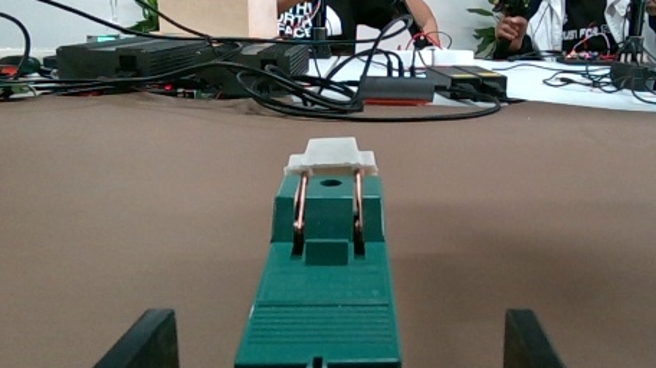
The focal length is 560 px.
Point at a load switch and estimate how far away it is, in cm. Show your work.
Position in the image: (324, 321)
Opposite edges: (255, 297), (394, 297)
Span in pixels = 394 - 255 = 139 px
True span ~ 4.2 cm
Depth = focal length * true span / span in pixels = 560 * 4.2 / 139 = 16.9 cm
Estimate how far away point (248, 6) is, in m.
1.138
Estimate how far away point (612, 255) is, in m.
0.277
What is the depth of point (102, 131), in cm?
49.3
